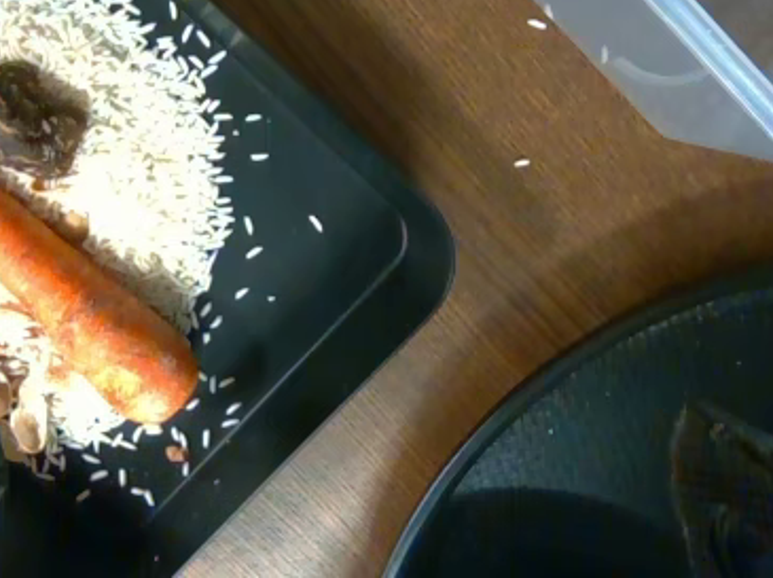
Does aligning the hand with the carrot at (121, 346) involve moving right? -> no
how much to nudge the hand left or right for the black rectangular tray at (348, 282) -> 0.2 cm right, more or less.
